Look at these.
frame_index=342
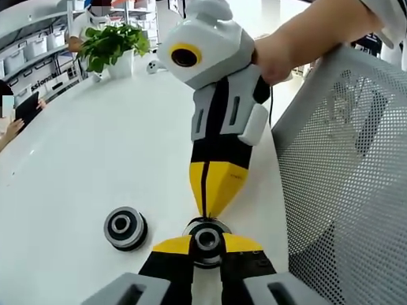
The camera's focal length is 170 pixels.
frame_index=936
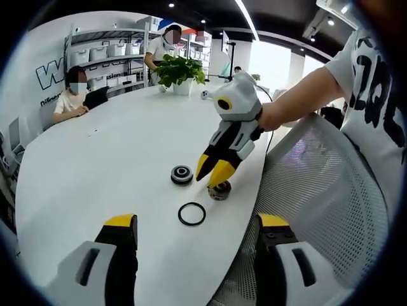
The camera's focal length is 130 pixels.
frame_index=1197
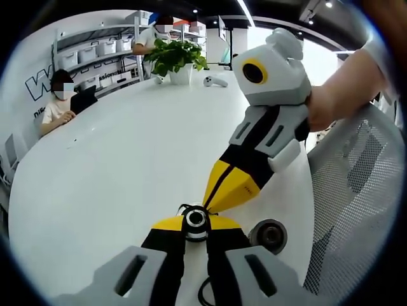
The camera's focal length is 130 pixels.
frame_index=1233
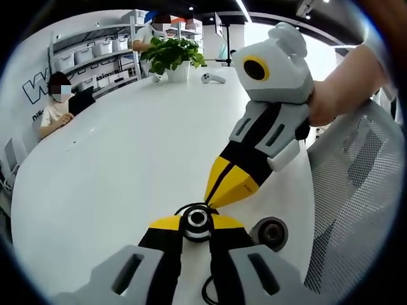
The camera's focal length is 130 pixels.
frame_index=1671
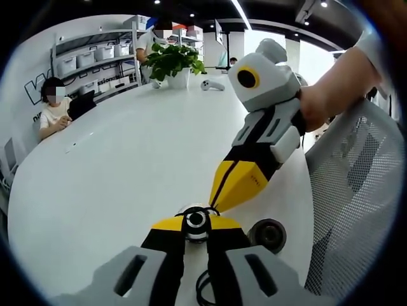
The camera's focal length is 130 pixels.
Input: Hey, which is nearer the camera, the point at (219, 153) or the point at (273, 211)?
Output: the point at (273, 211)
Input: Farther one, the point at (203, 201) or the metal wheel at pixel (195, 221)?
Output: the point at (203, 201)
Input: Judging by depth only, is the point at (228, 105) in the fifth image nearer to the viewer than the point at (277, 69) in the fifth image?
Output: no
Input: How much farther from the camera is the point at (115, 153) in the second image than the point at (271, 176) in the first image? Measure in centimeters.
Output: 13 centimeters
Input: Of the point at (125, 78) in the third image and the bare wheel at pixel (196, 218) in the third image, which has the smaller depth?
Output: the bare wheel at pixel (196, 218) in the third image
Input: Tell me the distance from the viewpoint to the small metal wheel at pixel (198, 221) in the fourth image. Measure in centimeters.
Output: approximately 12 centimeters
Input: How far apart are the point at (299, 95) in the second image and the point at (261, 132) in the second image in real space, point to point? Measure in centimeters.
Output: approximately 13 centimeters
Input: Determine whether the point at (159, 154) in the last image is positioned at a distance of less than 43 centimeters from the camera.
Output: yes
